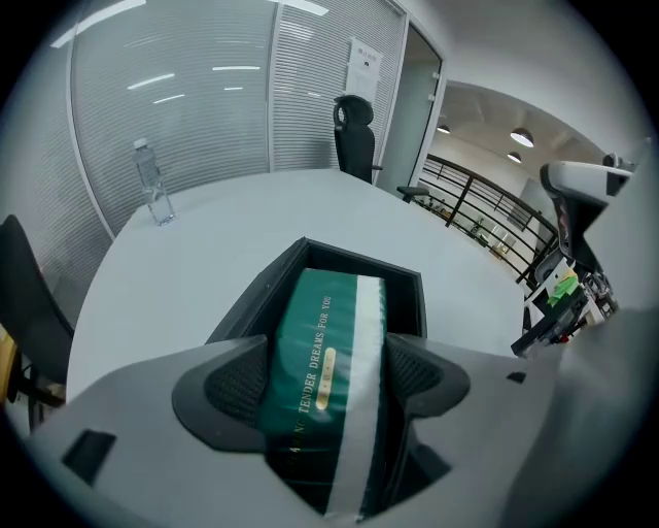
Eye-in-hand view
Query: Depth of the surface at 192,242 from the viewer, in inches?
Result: 10.2in
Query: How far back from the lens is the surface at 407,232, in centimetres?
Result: 37.2cm
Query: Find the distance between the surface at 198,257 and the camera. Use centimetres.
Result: 23.5cm
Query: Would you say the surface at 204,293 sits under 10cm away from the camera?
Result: No
